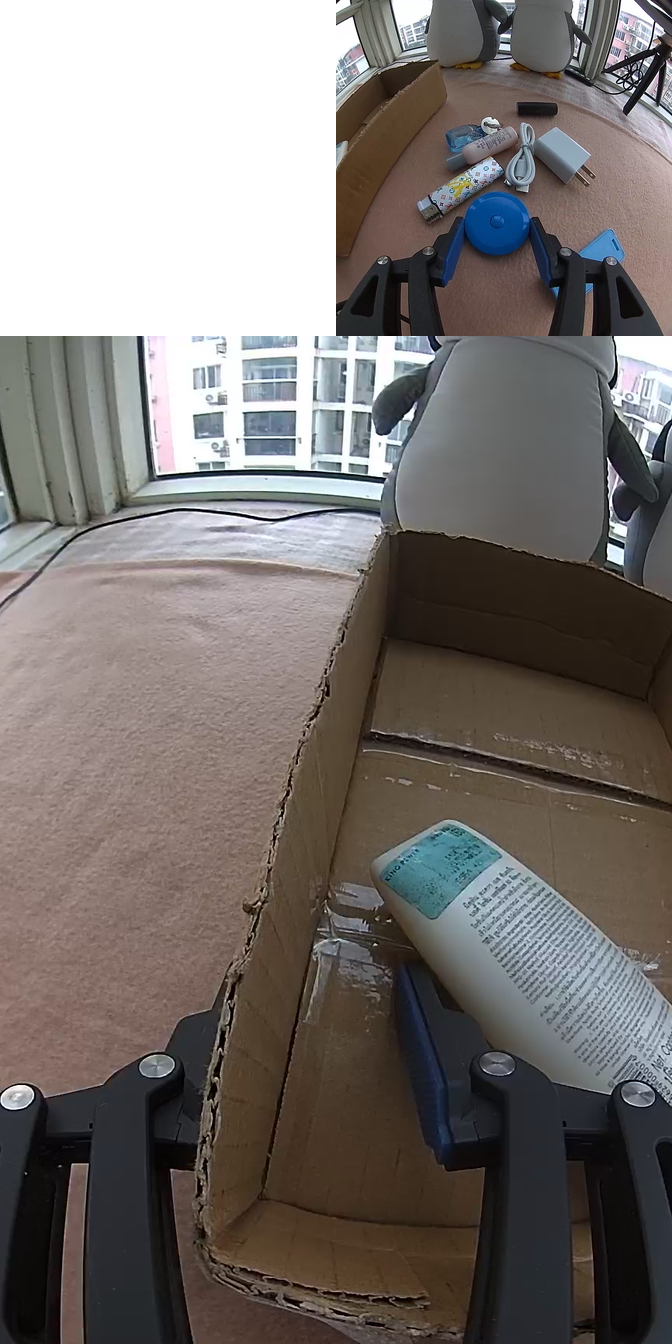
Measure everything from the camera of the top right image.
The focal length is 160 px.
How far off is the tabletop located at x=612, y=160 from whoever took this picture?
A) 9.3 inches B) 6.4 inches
B
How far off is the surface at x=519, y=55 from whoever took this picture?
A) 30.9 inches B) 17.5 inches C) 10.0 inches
C
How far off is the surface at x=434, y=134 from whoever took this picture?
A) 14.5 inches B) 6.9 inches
B
